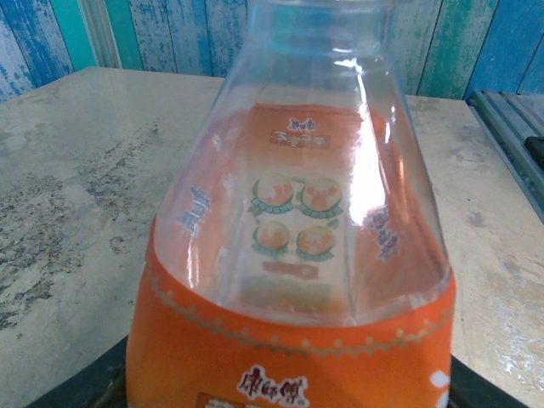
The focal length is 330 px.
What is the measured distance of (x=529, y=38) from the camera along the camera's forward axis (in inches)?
20.70

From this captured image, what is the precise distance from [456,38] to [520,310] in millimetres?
497

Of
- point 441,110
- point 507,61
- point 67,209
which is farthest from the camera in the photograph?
point 507,61

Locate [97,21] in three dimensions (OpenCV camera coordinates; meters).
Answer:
(-0.351, -0.364, 0.653)

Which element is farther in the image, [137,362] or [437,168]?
[437,168]

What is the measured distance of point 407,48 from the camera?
22.56 inches

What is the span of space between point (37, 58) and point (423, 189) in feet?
2.137

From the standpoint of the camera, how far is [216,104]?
46.7cm

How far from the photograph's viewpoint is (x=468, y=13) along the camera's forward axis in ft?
1.718

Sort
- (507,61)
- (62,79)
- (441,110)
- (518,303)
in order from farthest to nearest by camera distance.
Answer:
(62,79) > (507,61) > (441,110) > (518,303)

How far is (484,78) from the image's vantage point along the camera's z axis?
57.6 centimetres

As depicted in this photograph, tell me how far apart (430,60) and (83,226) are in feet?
1.945

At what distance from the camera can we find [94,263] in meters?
0.249

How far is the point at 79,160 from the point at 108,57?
1.427ft

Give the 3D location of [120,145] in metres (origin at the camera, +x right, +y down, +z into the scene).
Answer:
(-0.185, -0.071, 0.398)

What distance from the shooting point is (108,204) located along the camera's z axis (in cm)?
30.8

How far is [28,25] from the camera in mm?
545

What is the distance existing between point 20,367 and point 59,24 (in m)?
0.640

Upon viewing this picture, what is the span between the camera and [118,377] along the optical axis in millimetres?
63

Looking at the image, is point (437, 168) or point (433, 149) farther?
point (433, 149)

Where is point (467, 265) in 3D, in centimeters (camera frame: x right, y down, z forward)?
(15.0, 4.7, 25.4)

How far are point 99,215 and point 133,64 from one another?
0.547 meters
